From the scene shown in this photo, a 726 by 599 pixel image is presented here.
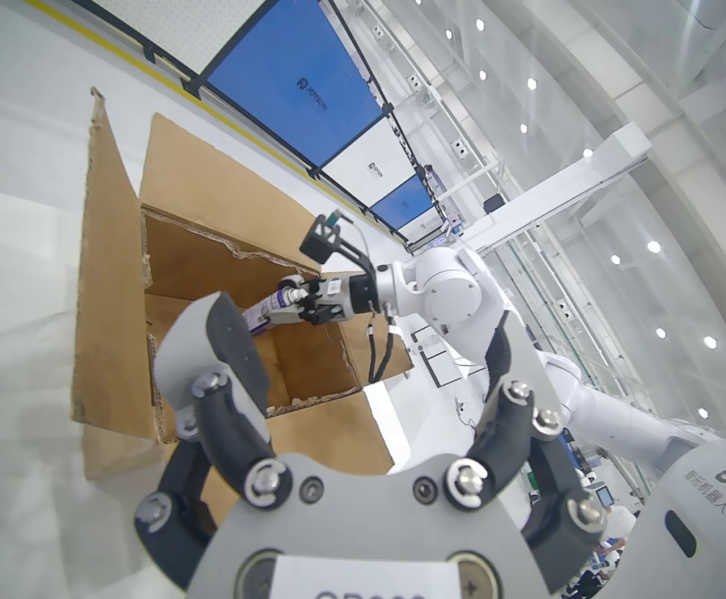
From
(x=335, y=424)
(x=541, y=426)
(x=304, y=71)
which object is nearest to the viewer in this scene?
(x=541, y=426)

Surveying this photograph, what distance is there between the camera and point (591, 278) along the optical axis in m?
5.195

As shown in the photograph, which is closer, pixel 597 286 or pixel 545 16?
pixel 545 16

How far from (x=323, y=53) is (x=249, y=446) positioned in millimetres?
2674

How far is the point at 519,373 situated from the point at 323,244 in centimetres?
24.8

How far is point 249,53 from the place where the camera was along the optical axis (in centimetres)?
176.3

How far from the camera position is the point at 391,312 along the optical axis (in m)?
0.359

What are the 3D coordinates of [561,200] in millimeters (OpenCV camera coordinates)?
(3121, -1607, 4252)

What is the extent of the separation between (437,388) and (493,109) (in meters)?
5.864

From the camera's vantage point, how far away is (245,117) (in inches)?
84.87

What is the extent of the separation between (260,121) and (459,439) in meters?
3.705

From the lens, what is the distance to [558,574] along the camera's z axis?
51 millimetres

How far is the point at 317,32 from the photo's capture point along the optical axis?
1800 mm

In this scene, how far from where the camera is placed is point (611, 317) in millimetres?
4989

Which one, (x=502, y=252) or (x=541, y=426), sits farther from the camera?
(x=502, y=252)

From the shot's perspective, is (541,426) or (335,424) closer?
(541,426)

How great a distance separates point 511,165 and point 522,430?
6705 millimetres

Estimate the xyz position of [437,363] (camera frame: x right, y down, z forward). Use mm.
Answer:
(827, 749, 3198)

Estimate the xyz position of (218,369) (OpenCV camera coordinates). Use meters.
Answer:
(-0.047, 0.022, 0.084)

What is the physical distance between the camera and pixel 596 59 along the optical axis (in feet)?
11.504

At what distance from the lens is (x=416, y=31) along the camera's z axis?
5285 mm

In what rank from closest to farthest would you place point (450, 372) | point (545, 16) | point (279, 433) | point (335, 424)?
point (279, 433) → point (335, 424) → point (450, 372) → point (545, 16)

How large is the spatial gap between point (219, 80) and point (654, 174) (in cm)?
549.6
